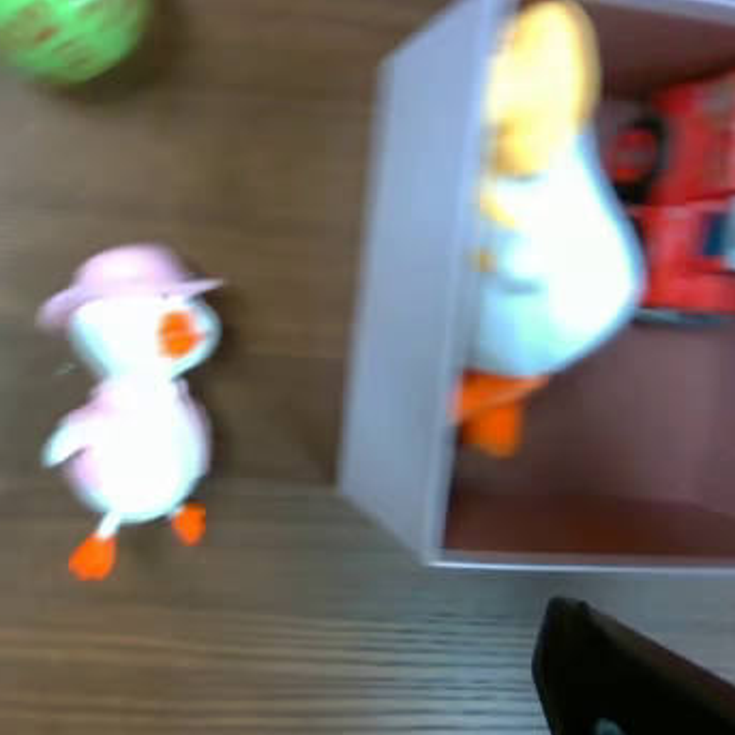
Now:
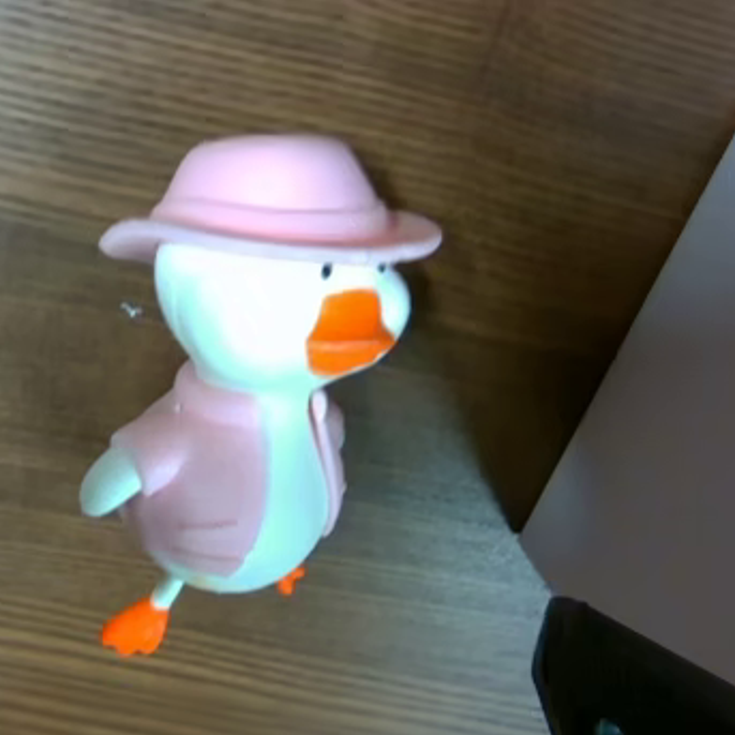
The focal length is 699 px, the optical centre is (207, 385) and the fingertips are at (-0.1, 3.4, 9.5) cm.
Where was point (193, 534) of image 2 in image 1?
[117, 469]
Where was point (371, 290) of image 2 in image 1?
[186, 311]
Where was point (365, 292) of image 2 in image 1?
[183, 312]
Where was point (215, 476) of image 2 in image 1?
[123, 433]
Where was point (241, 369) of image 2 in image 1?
[122, 362]
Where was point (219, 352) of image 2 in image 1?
[109, 358]
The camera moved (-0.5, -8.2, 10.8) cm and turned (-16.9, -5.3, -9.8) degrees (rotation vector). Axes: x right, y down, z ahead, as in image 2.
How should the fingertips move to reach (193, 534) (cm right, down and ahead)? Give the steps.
In image 1: (117, 469)
Lens distortion: small
Without the rotation = (117, 469) rotated by (16.9, 5.3, 9.8) degrees = (186, 251)
Disparity in y = 251 - 534 = -283 px
Pixels from centre = 251 - 385 = -134 px
Depth = (focal length * move down - pixels from centre * move ahead) / disparity = (699 * (-8.2) - (-134) * 10.8) / (-283) = (-5731.8 - (-1447.2)) / (-283) = -4284.6 / (-283) = 15.1 cm
Right of the camera = (x - centre x) * depth / focal length = (193 - 207) * 15.1 / 699 = -0.3 cm
Down from the camera = (y - centre y) * depth / focal length = (534 - 385) * 15.1 / 699 = 3.2 cm
Offset = (right, down, depth) - fingertips = (-0.3, 3.2, 15.1) - (-0.1, 3.4, 9.5) = (-0.2, -0.2, 5.6) cm
Between the fingers? no
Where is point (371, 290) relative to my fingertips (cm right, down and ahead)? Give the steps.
In image 1: (186, 311)
Lens distortion: small
Without the rotation = (186, 311) rotated by (16.9, 5.3, 9.8) degrees = (285, 93)
Disparity in y = 93 - 290 = -197 px
Pixels from centre = 93 - 385 = -292 px
Depth = (focal length * move down - pixels from centre * move ahead) / disparity = (699 * (-8.2) - (-292) * 10.8) / (-197) = (-5731.8 - (-3153.6)) / (-197) = -2578.2 / (-197) = 13.1 cm
Right of the camera = (x - centre x) * depth / focal length = (371 - 207) * 13.1 / 699 = 3.1 cm
Down from the camera = (y - centre y) * depth / focal length = (290 - 385) * 13.1 / 699 = -1.8 cm
Offset = (right, down, depth) - fingertips = (3.1, -1.8, 13.1) - (-0.1, 3.4, 9.5) = (3.2, -5.2, 3.6) cm
Between the fingers? no
